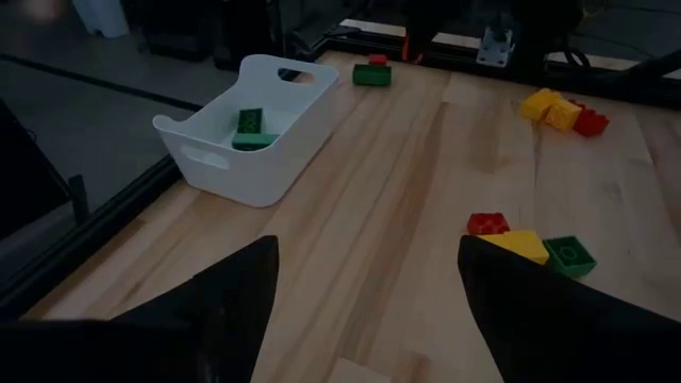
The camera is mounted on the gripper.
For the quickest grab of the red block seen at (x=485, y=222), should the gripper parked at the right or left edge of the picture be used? right
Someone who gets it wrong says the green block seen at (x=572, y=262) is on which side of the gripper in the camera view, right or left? left
